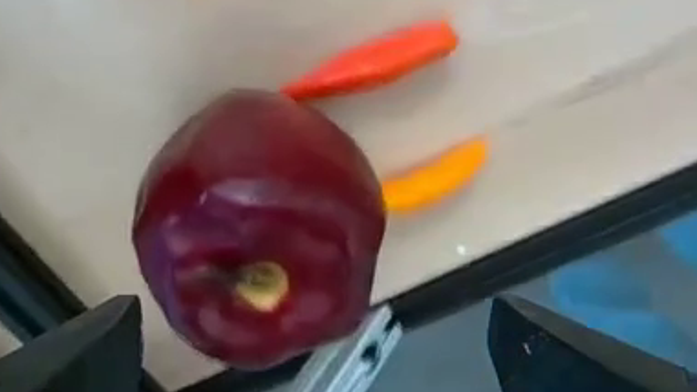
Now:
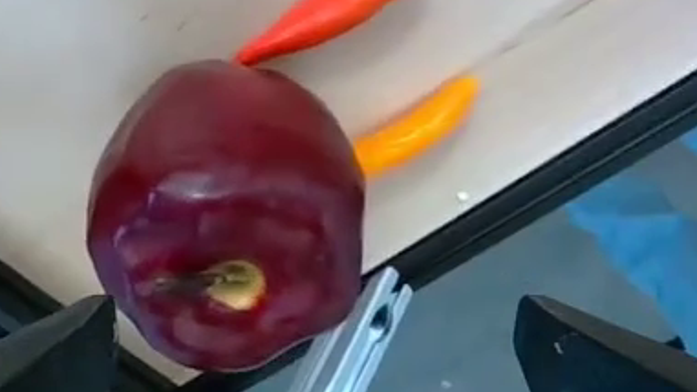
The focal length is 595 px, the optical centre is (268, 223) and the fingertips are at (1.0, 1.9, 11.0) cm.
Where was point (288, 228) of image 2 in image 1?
[318, 241]
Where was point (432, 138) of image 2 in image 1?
[443, 191]
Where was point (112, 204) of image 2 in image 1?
[165, 198]
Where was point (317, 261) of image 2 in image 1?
[338, 274]
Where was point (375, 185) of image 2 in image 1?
[392, 222]
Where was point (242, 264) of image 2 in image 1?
[272, 267]
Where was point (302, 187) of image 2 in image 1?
[334, 208]
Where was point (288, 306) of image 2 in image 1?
[304, 312]
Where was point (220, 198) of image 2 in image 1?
[263, 206]
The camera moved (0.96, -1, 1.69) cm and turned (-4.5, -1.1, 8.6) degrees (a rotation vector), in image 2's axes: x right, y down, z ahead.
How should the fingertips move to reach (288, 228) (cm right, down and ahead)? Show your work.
Same point in image 1: (318, 241)
Lens distortion: small
Without the rotation = (318, 241) rotated by (4.5, 1.1, -8.6) degrees = (328, 186)
Disparity in y = 186 − 228 = -42 px
Pixels from centre = 186 − 223 = -37 px
Depth = (focal length × move down − pixels from centre × move ahead) / disparity = (595 × (-1) − (-37) × 1.69) / (-42) = (-595 − (-62.53)) / (-42) = -532.47 / (-42) = 12.7 cm
Right of the camera = (x − centre x) × depth / focal length = (288 − 268) × 12.7 / 595 = 0.4 cm
Down from the camera = (y − centre y) × depth / focal length = (228 − 223) × 12.7 / 595 = 0.1 cm
From the fingertips = (right, down, depth) − fingertips = (0.4, 0.1, 12.7) − (1.0, 1.9, 11.0) = (-0.6, -1.8, 1.7) cm
If I closed now, would that point be between the fingertips? no
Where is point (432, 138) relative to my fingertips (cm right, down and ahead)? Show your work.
Same point in image 1: (443, 191)
Lens distortion: small
Without the rotation = (443, 191) rotated by (4.5, 1.1, -8.6) degrees = (447, 117)
Disparity in y = 117 − 138 = -21 px
Pixels from centre = 117 − 223 = -106 px
Depth = (focal length × move down − pixels from centre × move ahead) / disparity = (595 × (-1) − (-106) × 1.69) / (-21) = (-595 − (-179.14)) / (-21) = -415.86 / (-21) = 19.8 cm
Right of the camera = (x − centre x) × depth / focal length = (432 − 268) × 19.8 / 595 = 5.5 cm
Down from the camera = (y − centre y) × depth / focal length = (138 − 223) × 19.8 / 595 = -2.8 cm
From the fingertips = (right, down, depth) − fingertips = (5.5, -2.8, 19.8) − (1.0, 1.9, 11.0) = (4.5, -4.7, 8.8) cm
If I closed now, would that point be between the fingertips? no
